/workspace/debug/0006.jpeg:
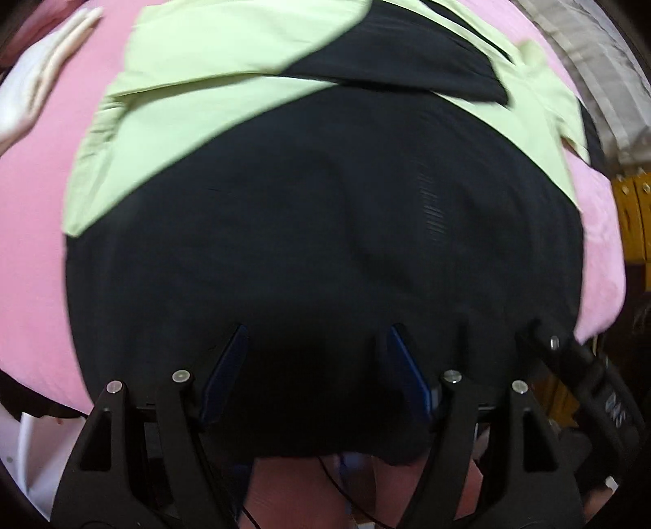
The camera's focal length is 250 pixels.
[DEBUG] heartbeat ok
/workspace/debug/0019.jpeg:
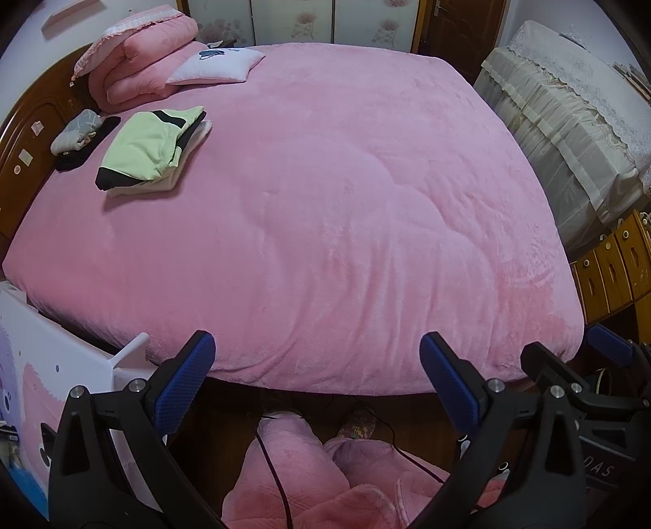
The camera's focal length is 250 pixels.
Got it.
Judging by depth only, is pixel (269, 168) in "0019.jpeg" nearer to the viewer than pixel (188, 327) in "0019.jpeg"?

Nope

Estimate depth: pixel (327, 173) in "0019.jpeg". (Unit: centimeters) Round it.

60

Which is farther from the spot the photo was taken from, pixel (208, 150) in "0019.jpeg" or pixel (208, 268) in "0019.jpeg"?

pixel (208, 150) in "0019.jpeg"

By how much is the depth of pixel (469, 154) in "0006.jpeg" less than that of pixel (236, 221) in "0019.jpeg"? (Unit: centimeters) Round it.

37

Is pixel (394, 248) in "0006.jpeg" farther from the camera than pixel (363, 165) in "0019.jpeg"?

Nope

